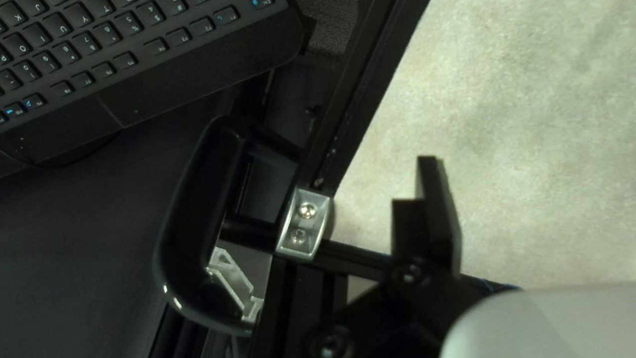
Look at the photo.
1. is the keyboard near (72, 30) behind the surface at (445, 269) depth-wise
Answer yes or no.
Yes.
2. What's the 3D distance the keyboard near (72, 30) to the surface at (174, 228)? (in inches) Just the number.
7.2
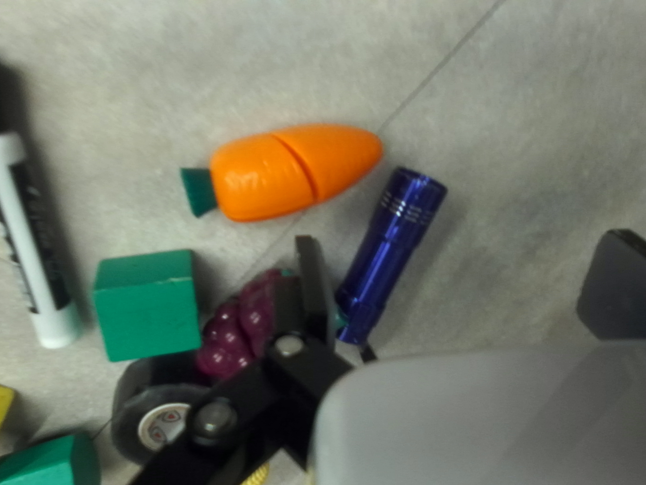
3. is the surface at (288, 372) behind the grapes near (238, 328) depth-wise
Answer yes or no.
No.
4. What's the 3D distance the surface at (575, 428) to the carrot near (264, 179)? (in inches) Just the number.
5.0
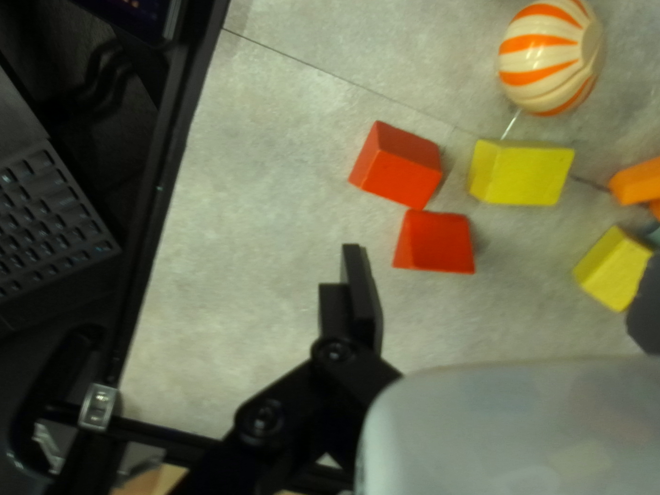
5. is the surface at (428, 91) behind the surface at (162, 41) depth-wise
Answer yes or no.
Yes.
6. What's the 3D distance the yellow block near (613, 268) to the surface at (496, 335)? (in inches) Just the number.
3.7
